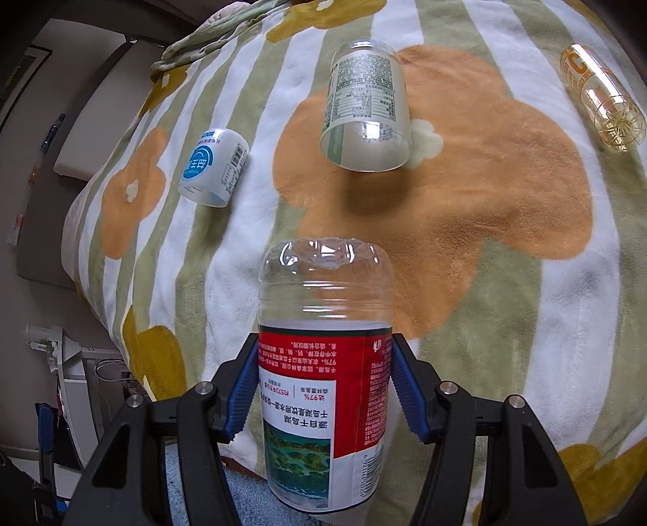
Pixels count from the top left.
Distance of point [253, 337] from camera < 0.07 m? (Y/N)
N
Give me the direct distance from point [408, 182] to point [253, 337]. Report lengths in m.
Around 0.137 m
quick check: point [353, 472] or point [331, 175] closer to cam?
Point [353, 472]
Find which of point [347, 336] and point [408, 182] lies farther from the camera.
Point [408, 182]
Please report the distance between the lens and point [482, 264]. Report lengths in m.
Around 0.122 m
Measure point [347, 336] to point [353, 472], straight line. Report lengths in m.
Around 0.063 m
